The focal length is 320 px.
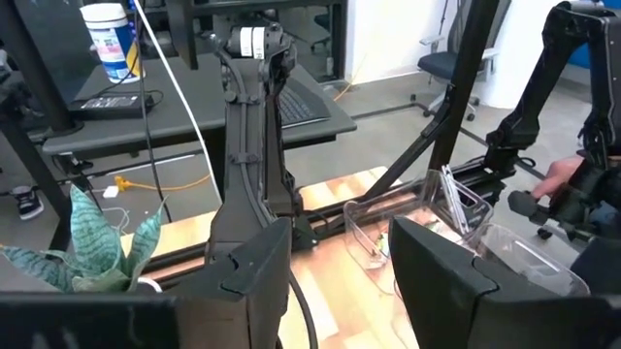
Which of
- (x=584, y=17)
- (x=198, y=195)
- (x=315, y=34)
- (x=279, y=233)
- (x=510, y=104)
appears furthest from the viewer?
(x=315, y=34)

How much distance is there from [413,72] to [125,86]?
11.218ft

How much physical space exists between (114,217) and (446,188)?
2088 mm

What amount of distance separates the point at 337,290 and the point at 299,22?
3527 mm

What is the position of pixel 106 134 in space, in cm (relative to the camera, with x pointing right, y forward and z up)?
(-50.6, 76.1, 10.6)

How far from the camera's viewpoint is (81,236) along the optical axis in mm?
410

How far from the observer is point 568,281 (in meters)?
0.487

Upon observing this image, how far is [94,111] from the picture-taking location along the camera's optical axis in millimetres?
809

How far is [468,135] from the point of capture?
113.81 inches

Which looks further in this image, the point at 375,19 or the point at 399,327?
the point at 375,19

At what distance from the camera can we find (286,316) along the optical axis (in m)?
0.536

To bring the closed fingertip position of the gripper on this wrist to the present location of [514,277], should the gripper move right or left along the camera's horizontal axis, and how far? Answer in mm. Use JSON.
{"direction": "right", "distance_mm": 31}

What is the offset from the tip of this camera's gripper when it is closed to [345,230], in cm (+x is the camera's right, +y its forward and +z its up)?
(5.4, 51.5, -8.6)

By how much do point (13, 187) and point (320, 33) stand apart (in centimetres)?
311.4

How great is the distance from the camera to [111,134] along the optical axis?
76.1 cm

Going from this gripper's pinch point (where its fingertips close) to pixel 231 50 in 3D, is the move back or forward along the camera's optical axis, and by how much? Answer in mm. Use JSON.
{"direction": "forward", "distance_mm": 248}

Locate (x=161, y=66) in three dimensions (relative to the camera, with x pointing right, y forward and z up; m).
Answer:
(-0.551, 1.133, 0.403)

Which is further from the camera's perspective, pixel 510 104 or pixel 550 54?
pixel 510 104

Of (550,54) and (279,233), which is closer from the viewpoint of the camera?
(279,233)

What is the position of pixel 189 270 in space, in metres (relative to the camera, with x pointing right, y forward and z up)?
(-0.235, 0.595, -0.178)

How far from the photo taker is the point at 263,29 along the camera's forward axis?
0.357 metres

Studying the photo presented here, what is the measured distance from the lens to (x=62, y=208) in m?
1.521

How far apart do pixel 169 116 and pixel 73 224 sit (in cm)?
47.2

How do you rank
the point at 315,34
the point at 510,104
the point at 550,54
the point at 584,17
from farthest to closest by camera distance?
the point at 315,34, the point at 510,104, the point at 550,54, the point at 584,17

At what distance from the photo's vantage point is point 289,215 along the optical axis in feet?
1.837

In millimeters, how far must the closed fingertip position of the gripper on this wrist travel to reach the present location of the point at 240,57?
306

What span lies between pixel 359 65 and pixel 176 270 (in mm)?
3365
